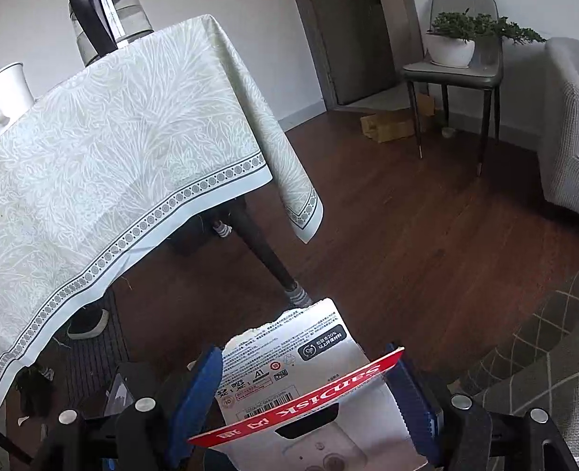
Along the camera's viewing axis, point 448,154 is 119 cm out.
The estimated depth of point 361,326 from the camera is 69 cm.
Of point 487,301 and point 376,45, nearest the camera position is point 487,301.
